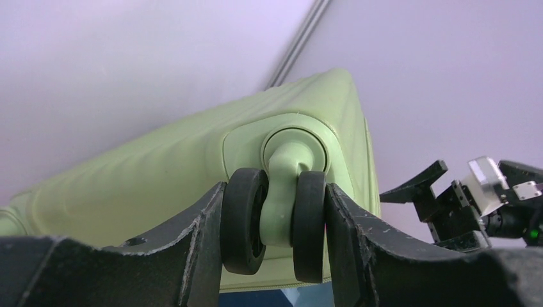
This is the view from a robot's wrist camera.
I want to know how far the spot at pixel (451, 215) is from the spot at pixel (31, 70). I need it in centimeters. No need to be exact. 61 centimeters
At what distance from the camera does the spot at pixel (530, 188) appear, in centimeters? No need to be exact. 38 centimeters
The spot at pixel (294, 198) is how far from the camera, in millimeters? 125 millimeters
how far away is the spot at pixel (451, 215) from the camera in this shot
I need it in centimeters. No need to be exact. 41 centimeters
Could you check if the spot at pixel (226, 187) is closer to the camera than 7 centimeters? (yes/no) No
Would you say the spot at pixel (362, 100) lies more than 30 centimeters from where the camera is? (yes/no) Yes
